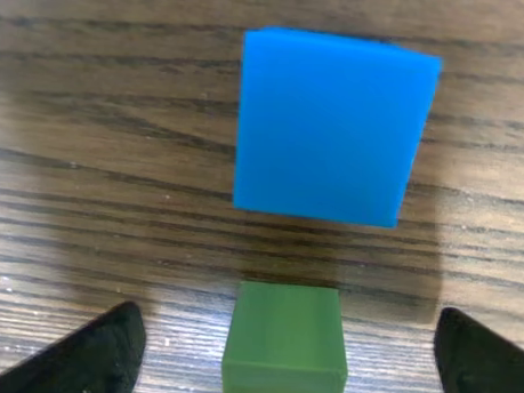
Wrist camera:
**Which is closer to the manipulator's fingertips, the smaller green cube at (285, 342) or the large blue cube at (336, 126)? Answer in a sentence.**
Measured against the smaller green cube at (285, 342) and the large blue cube at (336, 126), the gripper tips sit closer to the smaller green cube.

